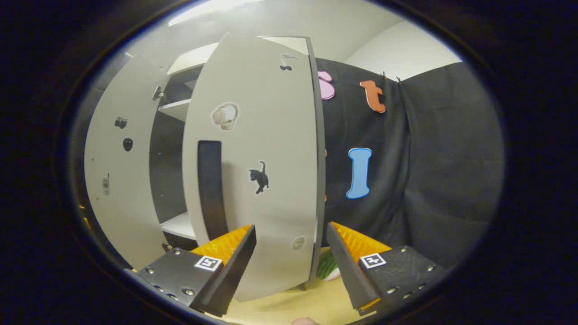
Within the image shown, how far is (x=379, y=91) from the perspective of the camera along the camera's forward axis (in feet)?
2.387

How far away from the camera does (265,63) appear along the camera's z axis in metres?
0.236

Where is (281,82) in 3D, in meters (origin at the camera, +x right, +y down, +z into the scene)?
(-0.019, -0.202, 0.262)

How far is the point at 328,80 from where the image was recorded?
26.72 inches

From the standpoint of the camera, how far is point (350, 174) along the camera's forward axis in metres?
0.721

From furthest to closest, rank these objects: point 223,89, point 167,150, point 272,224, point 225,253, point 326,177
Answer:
point 326,177 → point 167,150 → point 272,224 → point 223,89 → point 225,253

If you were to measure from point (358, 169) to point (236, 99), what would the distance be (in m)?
0.707

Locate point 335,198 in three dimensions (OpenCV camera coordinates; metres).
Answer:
(0.242, 0.196, 0.718)

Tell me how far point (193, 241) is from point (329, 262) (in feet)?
1.969

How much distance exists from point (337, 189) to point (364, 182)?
17.5cm

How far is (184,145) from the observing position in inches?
6.77

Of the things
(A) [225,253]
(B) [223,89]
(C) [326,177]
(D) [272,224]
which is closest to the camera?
(A) [225,253]

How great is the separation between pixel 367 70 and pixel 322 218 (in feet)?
3.764

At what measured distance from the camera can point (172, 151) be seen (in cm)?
40.5

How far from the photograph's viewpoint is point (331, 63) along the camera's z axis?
2.235 ft

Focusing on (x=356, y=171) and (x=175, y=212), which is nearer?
(x=175, y=212)

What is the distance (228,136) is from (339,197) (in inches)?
26.28

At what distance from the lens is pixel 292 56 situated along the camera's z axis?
0.273 metres

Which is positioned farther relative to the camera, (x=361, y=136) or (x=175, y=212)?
(x=361, y=136)

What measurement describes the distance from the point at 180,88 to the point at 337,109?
757mm

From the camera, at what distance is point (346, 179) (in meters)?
0.719

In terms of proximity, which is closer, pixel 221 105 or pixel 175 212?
pixel 221 105

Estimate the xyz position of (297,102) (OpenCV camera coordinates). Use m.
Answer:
(0.017, -0.157, 0.288)
